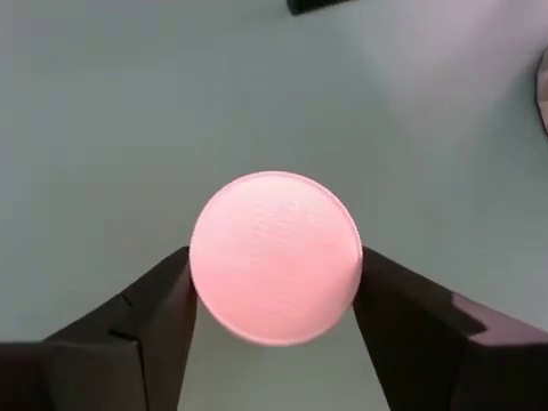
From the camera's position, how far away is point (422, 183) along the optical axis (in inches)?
7.39

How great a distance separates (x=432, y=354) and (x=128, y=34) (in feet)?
0.69

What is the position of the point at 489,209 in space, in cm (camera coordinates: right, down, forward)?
(10.3, 0.2, 18.6)

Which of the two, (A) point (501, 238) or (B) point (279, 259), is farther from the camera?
(A) point (501, 238)

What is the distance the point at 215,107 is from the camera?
0.19 metres

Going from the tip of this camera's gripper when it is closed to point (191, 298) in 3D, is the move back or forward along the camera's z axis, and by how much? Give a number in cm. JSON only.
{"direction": "back", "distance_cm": 2.0}

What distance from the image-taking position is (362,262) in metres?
0.10

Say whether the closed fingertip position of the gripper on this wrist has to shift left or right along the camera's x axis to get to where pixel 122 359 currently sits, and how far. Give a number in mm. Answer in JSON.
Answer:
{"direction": "left", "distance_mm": 25}

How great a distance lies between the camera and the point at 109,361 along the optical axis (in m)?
0.05

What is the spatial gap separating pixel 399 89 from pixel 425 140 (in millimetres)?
32

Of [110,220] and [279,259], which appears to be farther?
[110,220]

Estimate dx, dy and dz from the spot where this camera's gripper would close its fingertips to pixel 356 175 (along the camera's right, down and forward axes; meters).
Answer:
(0.037, -0.033, 0.076)

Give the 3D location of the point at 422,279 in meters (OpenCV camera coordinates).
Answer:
(0.034, 0.017, 0.087)

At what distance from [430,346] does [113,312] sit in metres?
0.06

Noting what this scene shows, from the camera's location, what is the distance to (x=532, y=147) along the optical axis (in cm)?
19.9

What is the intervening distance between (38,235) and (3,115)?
0.07 meters

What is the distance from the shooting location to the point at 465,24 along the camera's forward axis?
0.727ft

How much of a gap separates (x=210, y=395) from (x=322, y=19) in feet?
0.66

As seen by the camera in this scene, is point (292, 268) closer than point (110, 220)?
Yes

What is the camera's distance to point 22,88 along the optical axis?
18.5 centimetres

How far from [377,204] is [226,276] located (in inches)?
4.26

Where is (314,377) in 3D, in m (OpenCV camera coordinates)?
(0.017, 0.071, 0.156)

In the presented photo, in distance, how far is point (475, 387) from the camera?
0.06m

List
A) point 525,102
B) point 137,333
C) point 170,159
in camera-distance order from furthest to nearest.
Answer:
point 525,102, point 170,159, point 137,333

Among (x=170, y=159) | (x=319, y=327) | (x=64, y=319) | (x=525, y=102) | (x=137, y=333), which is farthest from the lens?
(x=525, y=102)

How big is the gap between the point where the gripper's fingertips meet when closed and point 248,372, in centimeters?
6.9

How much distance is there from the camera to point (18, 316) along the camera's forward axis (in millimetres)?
153
